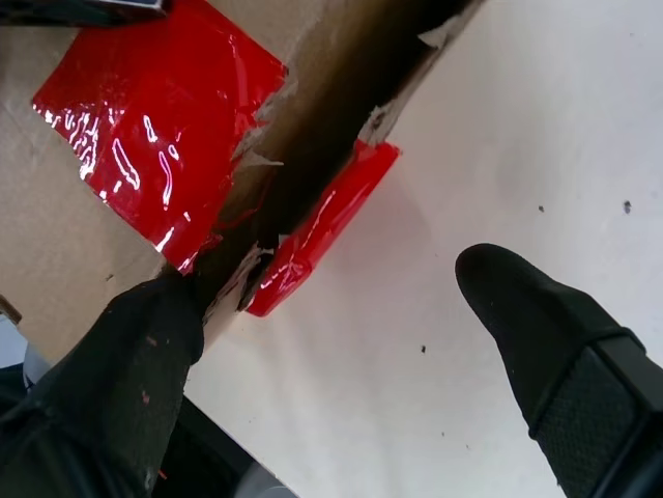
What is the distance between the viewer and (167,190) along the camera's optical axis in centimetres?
8.6

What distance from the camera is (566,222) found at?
5.66 inches

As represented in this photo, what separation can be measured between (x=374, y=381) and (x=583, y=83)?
0.456ft

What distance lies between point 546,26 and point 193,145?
0.127 metres

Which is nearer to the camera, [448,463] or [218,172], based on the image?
[218,172]

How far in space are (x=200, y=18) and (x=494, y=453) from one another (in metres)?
0.178

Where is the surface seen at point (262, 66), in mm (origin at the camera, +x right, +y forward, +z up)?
(-12, 78, 35)

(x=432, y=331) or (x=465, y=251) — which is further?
(x=432, y=331)

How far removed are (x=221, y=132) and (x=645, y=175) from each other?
138mm

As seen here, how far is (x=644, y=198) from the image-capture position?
0.442 feet

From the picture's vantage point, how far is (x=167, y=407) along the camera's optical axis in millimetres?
75

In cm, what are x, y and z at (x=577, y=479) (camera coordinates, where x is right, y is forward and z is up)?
(4.1, 6.5, -3.7)

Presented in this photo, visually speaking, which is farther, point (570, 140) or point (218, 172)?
point (570, 140)

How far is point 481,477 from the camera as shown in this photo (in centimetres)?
16.6

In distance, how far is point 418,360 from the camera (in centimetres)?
17.1

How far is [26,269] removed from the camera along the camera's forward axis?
106 mm

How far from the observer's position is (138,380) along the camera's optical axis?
6.4 centimetres

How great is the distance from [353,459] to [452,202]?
12.5 cm

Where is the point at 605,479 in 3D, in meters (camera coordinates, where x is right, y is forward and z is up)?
(0.042, 0.061, -0.035)

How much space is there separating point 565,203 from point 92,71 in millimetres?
148

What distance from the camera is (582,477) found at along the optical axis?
0.064 metres
